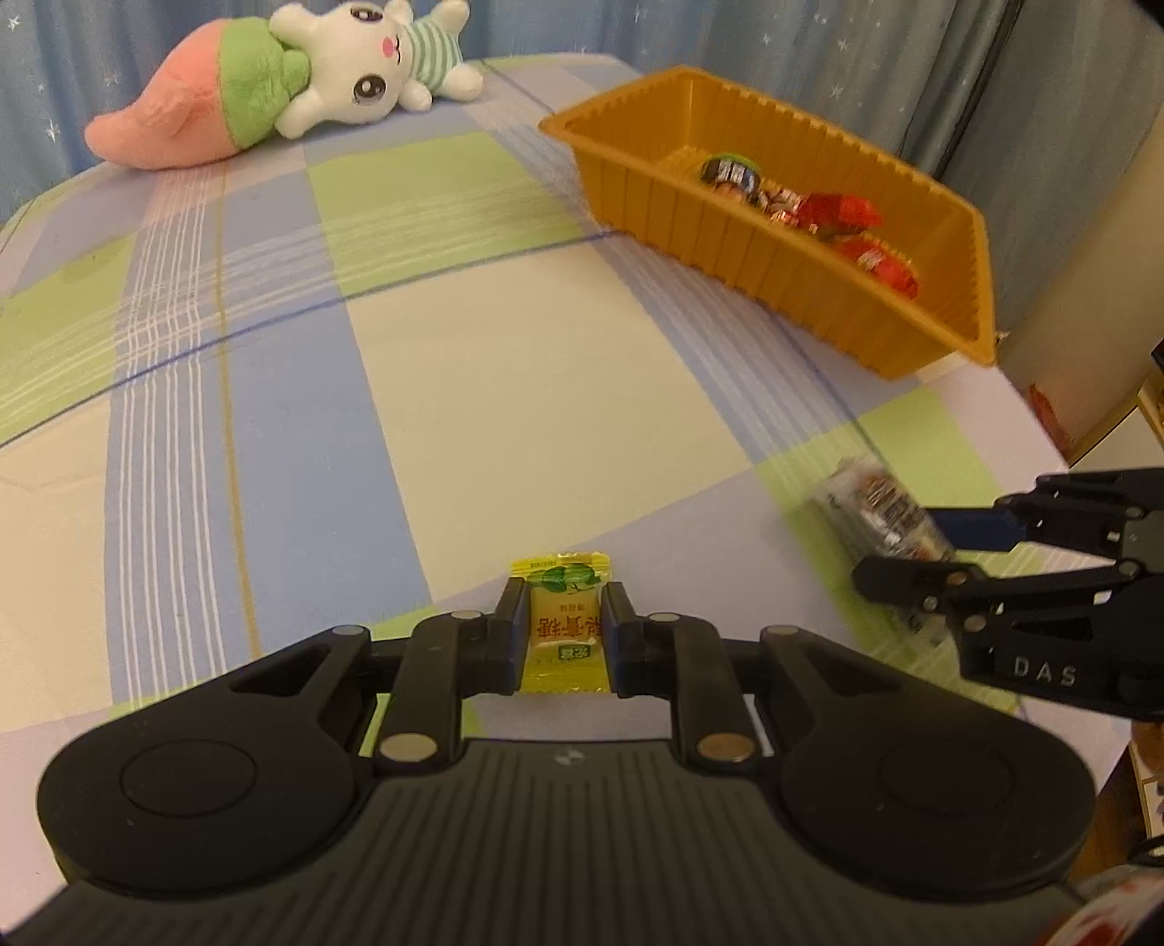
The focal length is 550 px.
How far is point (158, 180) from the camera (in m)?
0.336
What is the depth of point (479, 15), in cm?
51.8
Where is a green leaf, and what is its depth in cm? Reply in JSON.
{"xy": [564, 626], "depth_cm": 14.9}
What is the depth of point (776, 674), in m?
0.082
